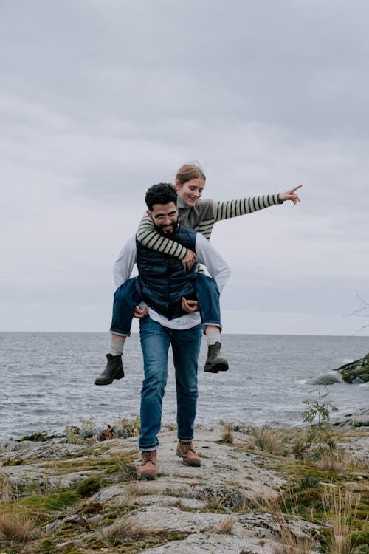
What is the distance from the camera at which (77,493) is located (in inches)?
206

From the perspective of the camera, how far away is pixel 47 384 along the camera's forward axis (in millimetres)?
33375

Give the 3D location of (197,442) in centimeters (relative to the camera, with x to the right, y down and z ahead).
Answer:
(16, 207, 729)

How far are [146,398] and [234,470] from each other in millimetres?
1448

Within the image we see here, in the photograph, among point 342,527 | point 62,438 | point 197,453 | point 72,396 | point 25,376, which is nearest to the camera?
point 342,527

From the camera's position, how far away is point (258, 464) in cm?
658

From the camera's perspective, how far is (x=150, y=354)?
527 centimetres

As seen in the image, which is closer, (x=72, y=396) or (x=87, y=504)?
(x=87, y=504)

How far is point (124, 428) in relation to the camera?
1054 cm

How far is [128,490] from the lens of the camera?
4668 millimetres

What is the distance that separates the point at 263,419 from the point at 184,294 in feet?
50.6

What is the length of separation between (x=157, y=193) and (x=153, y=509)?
8.34 feet

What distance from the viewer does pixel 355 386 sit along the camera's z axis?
3359 cm

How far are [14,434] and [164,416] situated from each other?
5.06 metres

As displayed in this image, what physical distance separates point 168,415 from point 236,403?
596 cm

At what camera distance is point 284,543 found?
3592mm

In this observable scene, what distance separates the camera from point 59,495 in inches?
201

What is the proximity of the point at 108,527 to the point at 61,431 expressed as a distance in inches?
320

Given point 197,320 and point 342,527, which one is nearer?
point 342,527

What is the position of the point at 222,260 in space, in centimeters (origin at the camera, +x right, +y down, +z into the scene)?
(35, -15, 544)

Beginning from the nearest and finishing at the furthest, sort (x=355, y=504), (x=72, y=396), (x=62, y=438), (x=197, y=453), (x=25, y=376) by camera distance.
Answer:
(x=355, y=504) < (x=197, y=453) < (x=62, y=438) < (x=72, y=396) < (x=25, y=376)

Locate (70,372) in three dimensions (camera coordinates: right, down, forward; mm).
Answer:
(-8538, 7156, 43781)

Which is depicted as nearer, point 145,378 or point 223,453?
point 145,378
